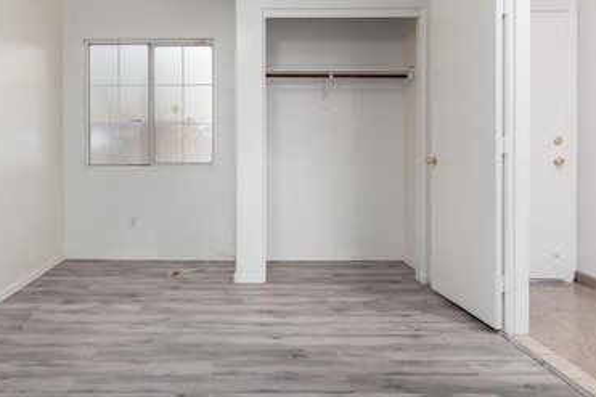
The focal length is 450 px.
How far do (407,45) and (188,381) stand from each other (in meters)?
3.48

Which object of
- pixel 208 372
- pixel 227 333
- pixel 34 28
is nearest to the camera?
pixel 208 372

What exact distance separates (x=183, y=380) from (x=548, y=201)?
128 inches

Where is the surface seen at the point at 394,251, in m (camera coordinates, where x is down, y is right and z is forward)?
(0.48, 0.87, 4.58)

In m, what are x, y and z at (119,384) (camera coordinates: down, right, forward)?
(0.87, -0.84, 2.11)

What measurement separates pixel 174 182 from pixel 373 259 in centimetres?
205

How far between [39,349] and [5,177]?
1.37m

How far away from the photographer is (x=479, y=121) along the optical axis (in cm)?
307

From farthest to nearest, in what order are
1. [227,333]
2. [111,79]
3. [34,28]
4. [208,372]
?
1. [111,79]
2. [34,28]
3. [227,333]
4. [208,372]

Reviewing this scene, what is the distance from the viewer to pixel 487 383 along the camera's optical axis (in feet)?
7.88

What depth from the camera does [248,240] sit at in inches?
149

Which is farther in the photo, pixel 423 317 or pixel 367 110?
pixel 367 110

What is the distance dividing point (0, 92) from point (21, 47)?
0.54 m

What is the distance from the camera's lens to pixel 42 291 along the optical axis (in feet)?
10.8

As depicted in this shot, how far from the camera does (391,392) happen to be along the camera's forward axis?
7.33ft

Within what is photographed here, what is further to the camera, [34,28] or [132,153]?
[132,153]

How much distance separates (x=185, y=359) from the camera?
240 cm

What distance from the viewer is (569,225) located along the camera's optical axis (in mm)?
4102

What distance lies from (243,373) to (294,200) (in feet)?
7.54

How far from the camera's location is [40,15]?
3514mm

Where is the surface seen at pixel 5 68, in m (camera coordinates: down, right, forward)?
(-0.95, -2.16, 2.95)

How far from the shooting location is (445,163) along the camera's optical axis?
352cm
